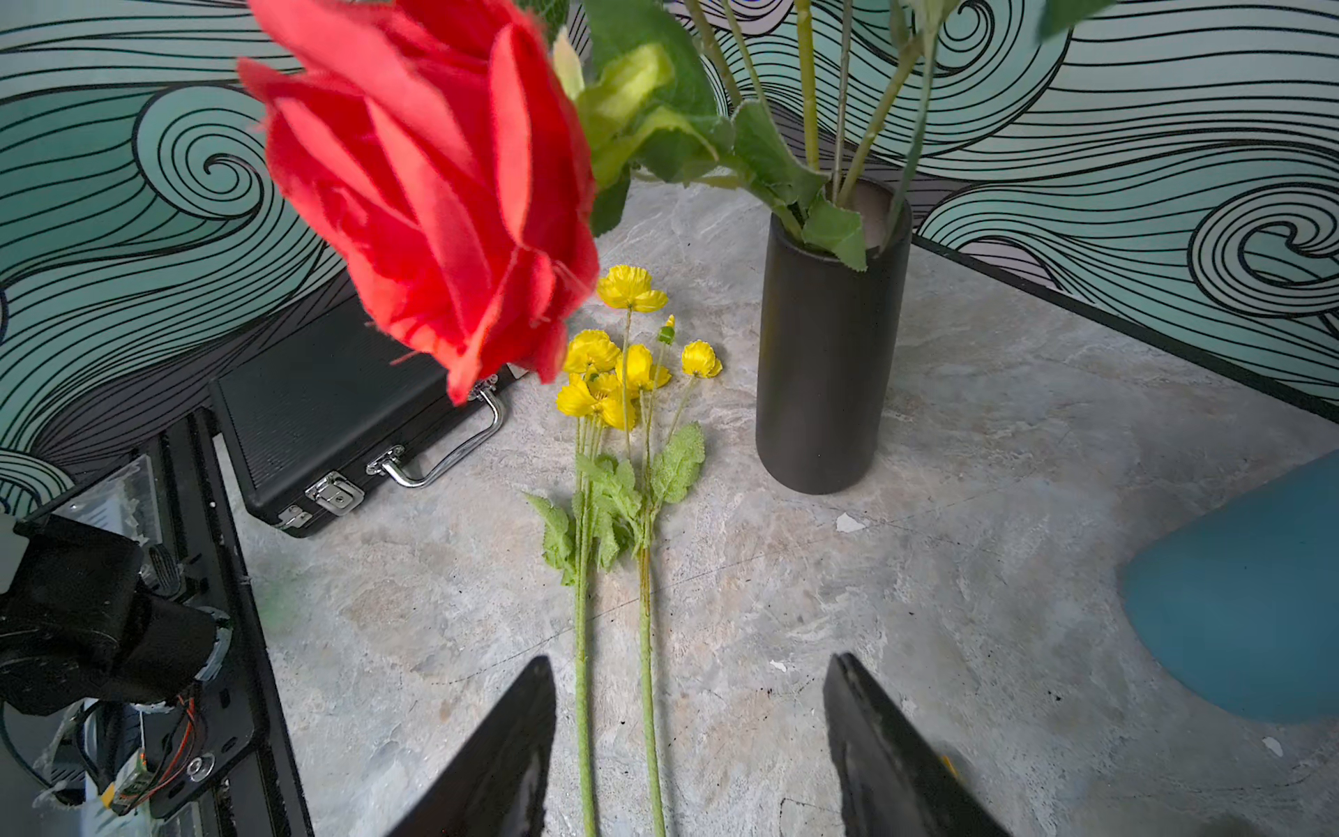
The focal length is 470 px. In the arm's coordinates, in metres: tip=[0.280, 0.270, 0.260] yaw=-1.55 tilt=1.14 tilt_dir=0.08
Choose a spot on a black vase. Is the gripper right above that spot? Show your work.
Black vase: pixel (825, 363)
Going straight down, the gripper lands at: (730, 772)
Gap right in the picture: about 0.072 m
Gap up in the picture: about 0.181 m
Picture right, in the arm's axes = (cos(yaw), sin(yaw)) = (cos(-1.55), sin(-1.55)) = (0.021, -1.000)
Picture up, in the arm's axes = (-sin(yaw), cos(yaw)) = (1.000, 0.021)
Move = gap right * picture right + gap up * picture up = 0.072 * (0.021, -1.000) + 0.181 * (1.000, 0.021) = (0.183, -0.068) m
Target = tip + move = (0.280, 0.270) + (0.183, -0.068) = (0.463, 0.202) m
Length of the move = sqrt(0.183^2 + (-0.068)^2) = 0.195 m
Lined up (within 0.02 m)? 0.195 >= 0.02, so no
